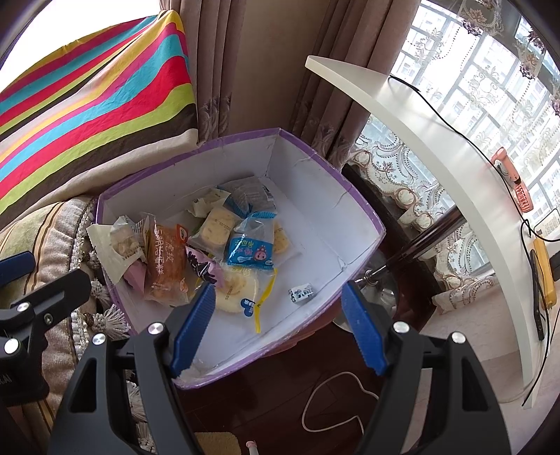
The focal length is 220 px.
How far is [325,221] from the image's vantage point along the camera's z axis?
0.360 meters

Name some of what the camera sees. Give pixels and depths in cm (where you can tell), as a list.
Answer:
- orange cake packet (166,263): 22.8 cm
- white cord (303,414)
- bright striped cushion (91,98)
- curved white table (438,147): 18.6 cm
- blue-white packet (250,250): 28.8 cm
- small blue-white candy (301,292): 30.4 cm

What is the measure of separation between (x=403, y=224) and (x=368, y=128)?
51.2cm

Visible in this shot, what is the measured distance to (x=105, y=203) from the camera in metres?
0.205

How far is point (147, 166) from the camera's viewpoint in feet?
0.730

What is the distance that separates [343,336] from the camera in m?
0.768

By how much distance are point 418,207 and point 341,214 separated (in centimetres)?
76.3

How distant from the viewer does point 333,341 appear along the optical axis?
751mm

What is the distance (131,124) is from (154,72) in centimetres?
11.3

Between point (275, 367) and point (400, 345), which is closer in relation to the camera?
point (400, 345)

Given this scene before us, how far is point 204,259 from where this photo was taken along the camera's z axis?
0.258 m

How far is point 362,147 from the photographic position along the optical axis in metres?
1.006

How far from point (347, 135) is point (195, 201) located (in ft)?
1.913

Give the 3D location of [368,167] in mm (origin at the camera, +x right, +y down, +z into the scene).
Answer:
(454, -321, 1012)

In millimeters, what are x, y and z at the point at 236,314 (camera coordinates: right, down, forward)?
(-59, 115, 276)

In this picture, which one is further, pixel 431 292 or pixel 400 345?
pixel 431 292

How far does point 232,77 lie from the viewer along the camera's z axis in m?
0.544

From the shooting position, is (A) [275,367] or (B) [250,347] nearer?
(B) [250,347]
